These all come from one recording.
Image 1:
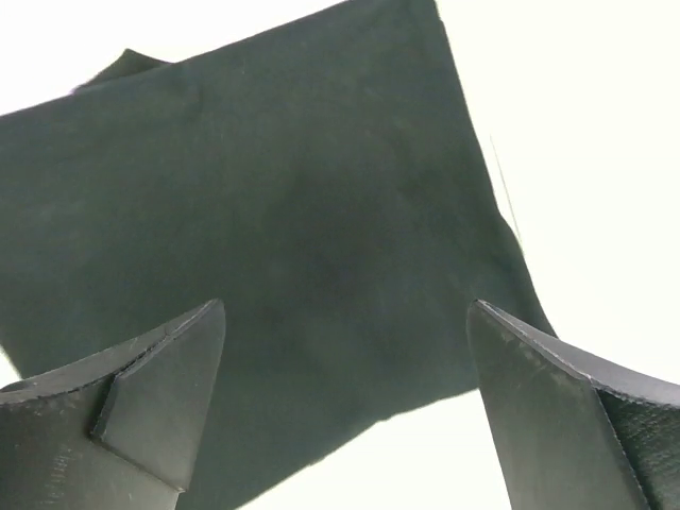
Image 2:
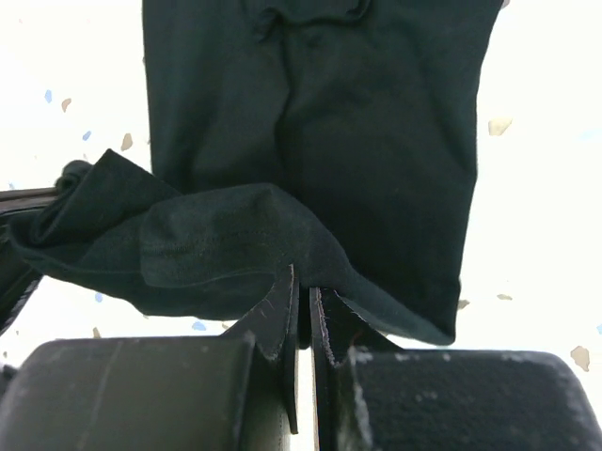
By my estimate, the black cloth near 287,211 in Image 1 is 22.7 centimetres from the camera.
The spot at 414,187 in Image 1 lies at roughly 23.5 centimetres from the camera.
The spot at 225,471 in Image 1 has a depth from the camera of 23.4 centimetres.
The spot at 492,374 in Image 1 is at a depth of 12.5 centimetres.
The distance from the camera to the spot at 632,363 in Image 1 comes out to 29.1 centimetres.
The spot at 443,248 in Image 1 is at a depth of 23.7 centimetres.
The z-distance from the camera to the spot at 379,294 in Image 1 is 23.5 centimetres.
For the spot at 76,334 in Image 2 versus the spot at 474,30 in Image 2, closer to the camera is the spot at 474,30 in Image 2.
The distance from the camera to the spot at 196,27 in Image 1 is 21.2 centimetres.
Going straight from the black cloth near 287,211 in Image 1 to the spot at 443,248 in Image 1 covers 9.0 centimetres.
